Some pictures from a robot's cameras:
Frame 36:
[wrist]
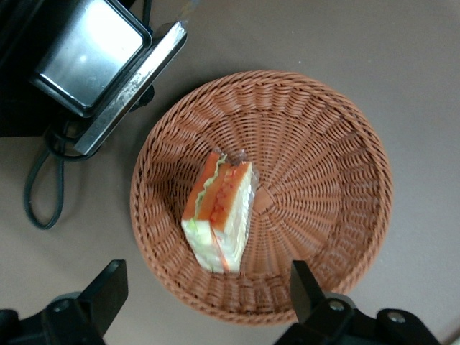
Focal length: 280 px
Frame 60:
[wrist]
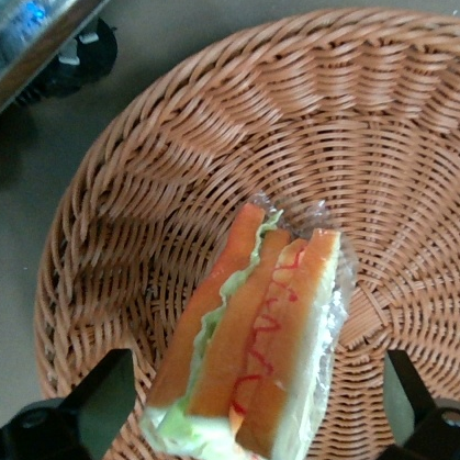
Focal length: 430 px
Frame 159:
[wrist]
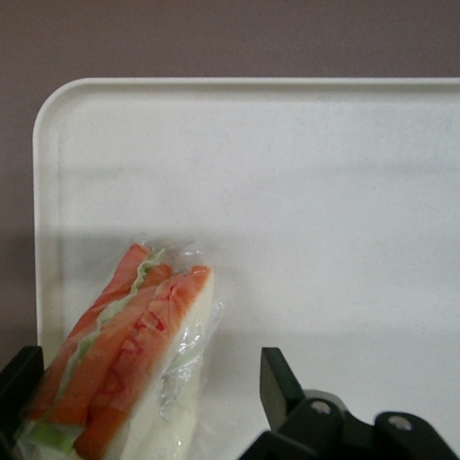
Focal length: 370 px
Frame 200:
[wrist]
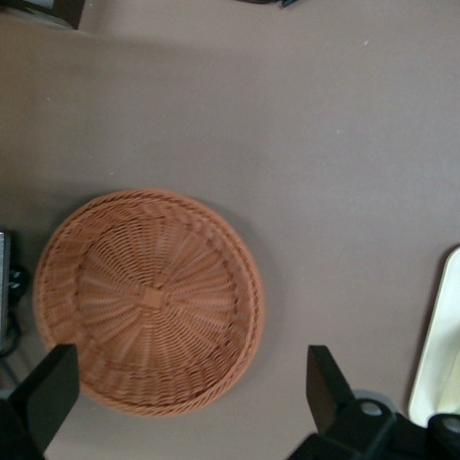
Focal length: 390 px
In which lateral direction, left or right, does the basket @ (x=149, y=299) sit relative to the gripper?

left

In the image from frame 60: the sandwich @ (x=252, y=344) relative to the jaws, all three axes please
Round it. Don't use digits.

left zero centimetres, up two centimetres, back two centimetres

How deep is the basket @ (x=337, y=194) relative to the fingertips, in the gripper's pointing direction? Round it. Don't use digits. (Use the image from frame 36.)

nineteen centimetres

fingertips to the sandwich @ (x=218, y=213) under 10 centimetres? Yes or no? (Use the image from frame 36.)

yes

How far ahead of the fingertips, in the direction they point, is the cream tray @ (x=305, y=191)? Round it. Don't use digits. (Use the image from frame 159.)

six centimetres

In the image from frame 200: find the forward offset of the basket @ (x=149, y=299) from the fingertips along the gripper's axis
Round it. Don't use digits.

thirty-four centimetres

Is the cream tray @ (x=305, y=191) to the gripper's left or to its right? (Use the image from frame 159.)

right

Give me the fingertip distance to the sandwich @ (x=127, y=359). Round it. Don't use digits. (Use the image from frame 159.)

three centimetres

